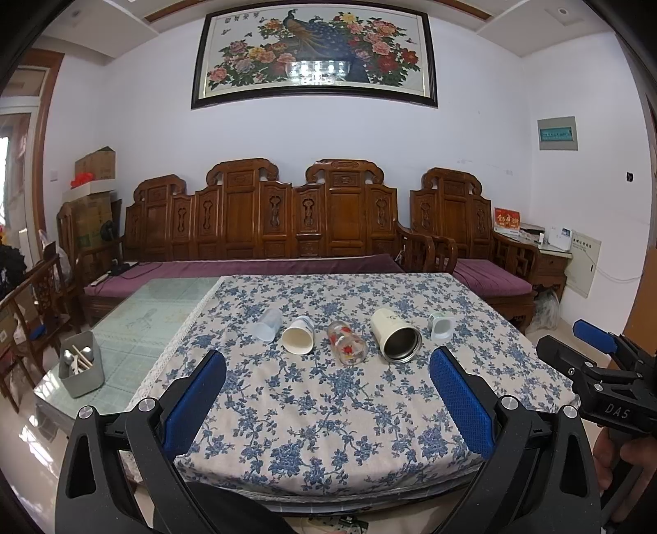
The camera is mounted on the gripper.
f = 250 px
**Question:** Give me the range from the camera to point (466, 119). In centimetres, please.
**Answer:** It's 145.5 centimetres away.

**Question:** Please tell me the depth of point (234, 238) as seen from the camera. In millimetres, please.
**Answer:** Depth: 1615 millimetres.

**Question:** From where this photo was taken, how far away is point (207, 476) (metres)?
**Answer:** Roughly 0.268 metres.

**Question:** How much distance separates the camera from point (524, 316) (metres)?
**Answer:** The camera is 1.217 metres from point (524, 316).

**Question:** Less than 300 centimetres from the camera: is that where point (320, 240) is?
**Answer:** Yes.

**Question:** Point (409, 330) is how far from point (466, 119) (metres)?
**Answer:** It comes to 1.859 metres.

